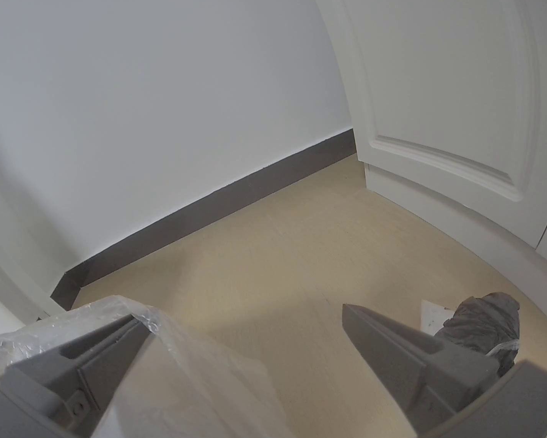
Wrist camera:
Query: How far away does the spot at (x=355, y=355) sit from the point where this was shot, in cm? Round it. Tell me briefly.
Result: Measured from the camera, the spot at (x=355, y=355) is 23 centimetres away.
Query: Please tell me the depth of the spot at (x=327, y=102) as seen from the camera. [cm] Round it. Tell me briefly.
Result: The estimated depth of the spot at (x=327, y=102) from the camera is 57 centimetres.
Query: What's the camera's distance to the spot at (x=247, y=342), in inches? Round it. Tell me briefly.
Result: The z-distance from the camera to the spot at (x=247, y=342) is 11 inches.
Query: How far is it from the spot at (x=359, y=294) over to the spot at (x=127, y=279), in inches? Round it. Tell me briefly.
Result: As the crow flies, the spot at (x=359, y=294) to the spot at (x=127, y=279) is 25 inches.
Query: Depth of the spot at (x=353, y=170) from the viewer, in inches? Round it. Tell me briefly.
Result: In this image, the depth of the spot at (x=353, y=170) is roughly 24 inches.
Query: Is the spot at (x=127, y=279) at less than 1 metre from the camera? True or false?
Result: True.
